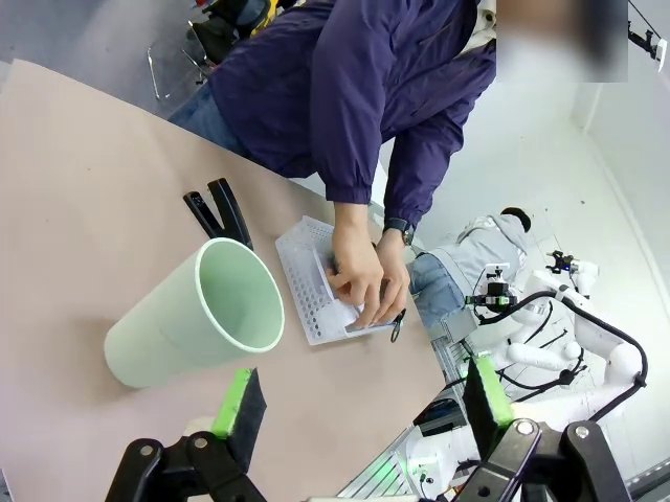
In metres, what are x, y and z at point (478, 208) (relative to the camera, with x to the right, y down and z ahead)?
(1.245, -0.418, 3.117)

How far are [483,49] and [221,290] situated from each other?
690mm

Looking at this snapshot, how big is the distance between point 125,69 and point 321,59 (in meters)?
1.764

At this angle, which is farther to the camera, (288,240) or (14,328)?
(288,240)

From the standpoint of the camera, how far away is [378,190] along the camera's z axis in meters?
1.525

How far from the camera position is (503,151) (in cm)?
303.6

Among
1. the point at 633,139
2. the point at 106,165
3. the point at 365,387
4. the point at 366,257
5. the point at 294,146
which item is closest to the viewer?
the point at 106,165

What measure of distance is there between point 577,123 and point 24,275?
364.0 centimetres

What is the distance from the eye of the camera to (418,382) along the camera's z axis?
0.935 meters

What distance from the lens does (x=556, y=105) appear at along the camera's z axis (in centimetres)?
256.4

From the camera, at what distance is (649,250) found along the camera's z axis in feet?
7.551

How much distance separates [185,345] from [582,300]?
1.074 metres

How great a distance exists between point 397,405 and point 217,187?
584 millimetres

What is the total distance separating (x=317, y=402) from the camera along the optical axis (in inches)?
22.17

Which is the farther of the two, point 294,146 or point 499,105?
point 499,105

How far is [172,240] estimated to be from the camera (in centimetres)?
44.6

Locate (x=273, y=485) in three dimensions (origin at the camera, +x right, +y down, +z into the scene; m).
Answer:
(-0.077, 0.285, 0.408)

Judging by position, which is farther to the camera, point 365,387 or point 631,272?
point 631,272

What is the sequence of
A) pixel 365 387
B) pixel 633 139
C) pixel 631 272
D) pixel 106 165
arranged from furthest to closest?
pixel 631 272, pixel 633 139, pixel 365 387, pixel 106 165

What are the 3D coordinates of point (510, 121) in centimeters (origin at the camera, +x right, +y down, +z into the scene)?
(140.6, -108.6, 269.7)

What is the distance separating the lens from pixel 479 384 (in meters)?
0.114

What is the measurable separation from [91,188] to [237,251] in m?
0.222

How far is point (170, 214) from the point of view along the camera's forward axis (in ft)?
1.509
